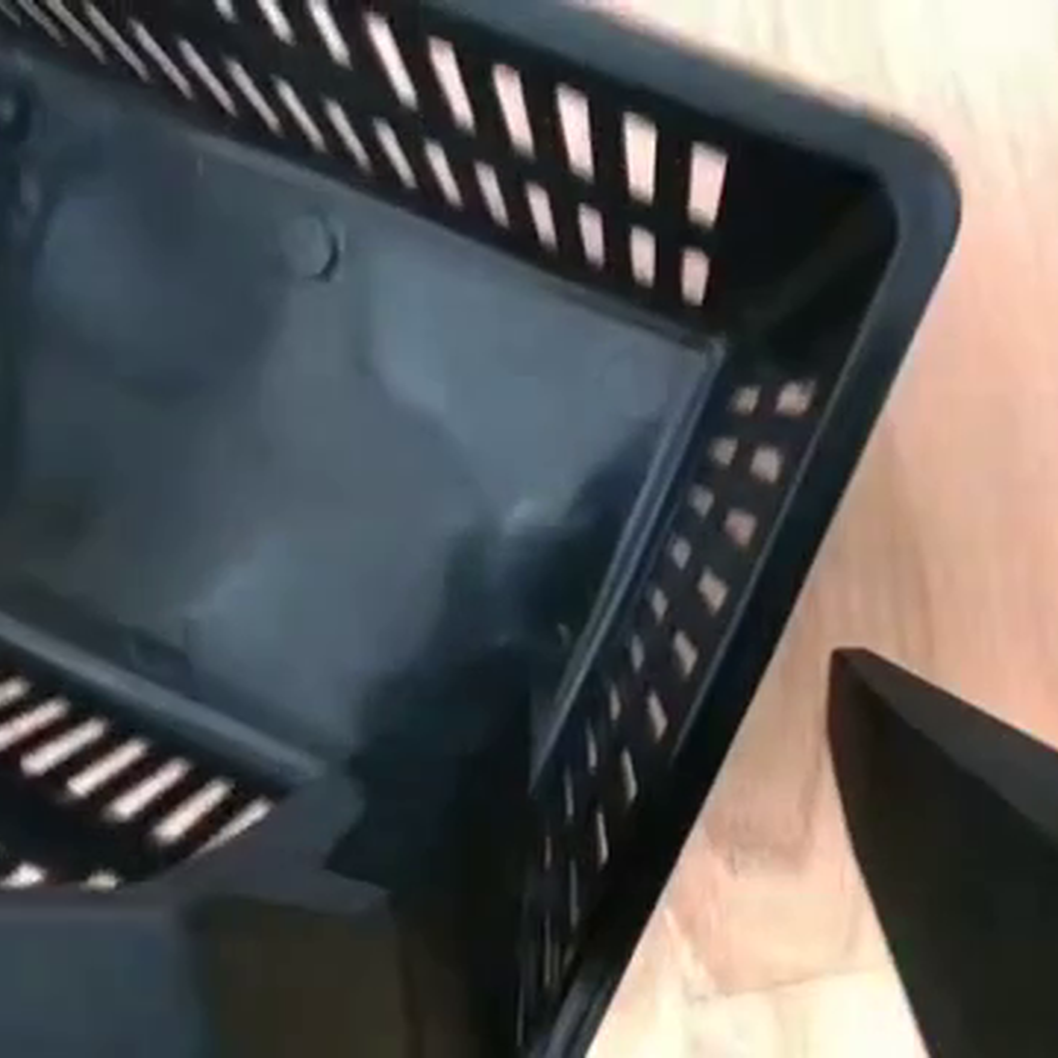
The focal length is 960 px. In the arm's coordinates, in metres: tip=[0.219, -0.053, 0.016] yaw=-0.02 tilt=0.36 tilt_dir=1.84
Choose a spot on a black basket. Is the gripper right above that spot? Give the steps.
Black basket: pixel (280, 351)
Going straight down, the gripper lands at: (680, 704)
Gap right in the picture ≈ -0.058 m
Gap up in the picture ≈ 0.046 m
Picture right, in the arm's axes = (cos(yaw), sin(yaw)) = (cos(-0.02), sin(-0.02)) = (1.000, -0.020)
Picture up, in the arm's axes = (-sin(yaw), cos(yaw)) = (0.020, 1.000)
Move = gap right * picture right + gap up * picture up = -0.058 * (1.000, -0.020) + 0.046 * (0.020, 1.000) = (-0.057, 0.047) m
New position = tip + move = (0.219, -0.053) + (-0.057, 0.047) = (0.162, -0.006) m
Length of the move = sqrt((-0.057)^2 + 0.047^2) = 0.074 m
Lined up (within 0.02 m)? 0.074 >= 0.02, so no
